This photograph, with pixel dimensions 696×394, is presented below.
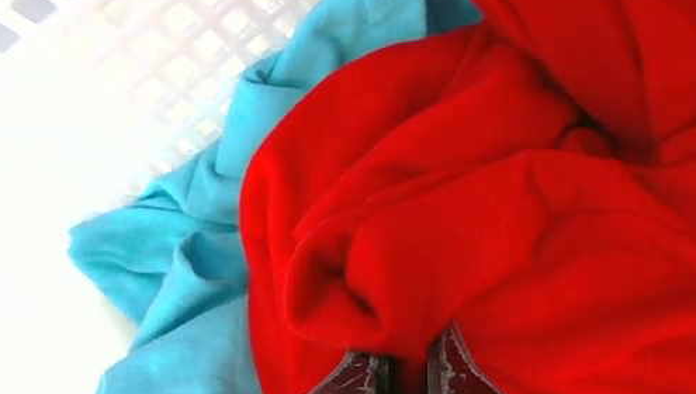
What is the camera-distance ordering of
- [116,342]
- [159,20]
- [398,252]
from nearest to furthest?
[398,252] < [159,20] < [116,342]

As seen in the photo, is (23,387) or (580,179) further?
(23,387)

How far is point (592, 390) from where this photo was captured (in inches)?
5.25

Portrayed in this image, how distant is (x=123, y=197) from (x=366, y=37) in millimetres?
95

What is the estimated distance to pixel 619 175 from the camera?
136 mm

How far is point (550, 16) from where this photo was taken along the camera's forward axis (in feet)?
0.490

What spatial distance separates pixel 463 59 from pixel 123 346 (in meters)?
0.161

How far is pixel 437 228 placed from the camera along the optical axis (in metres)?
0.130

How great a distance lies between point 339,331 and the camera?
125 mm

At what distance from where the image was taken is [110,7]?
17.0 cm

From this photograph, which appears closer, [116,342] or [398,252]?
[398,252]

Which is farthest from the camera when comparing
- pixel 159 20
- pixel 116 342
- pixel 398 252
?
pixel 116 342

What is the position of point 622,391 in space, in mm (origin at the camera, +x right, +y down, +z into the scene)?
(65, 46, 133)

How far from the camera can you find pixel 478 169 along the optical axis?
137 millimetres

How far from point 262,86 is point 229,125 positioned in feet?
0.055

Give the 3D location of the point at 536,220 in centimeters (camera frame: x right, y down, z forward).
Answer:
(4.3, 0.5, 13.5)

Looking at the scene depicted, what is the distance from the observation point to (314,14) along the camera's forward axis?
192 mm

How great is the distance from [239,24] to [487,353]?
12.2 centimetres

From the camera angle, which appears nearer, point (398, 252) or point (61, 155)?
point (398, 252)

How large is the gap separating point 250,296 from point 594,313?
92 mm

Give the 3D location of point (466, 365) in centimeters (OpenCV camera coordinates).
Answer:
(2.1, 3.0, 10.4)

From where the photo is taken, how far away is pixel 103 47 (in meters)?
0.178

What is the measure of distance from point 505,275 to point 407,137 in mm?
40
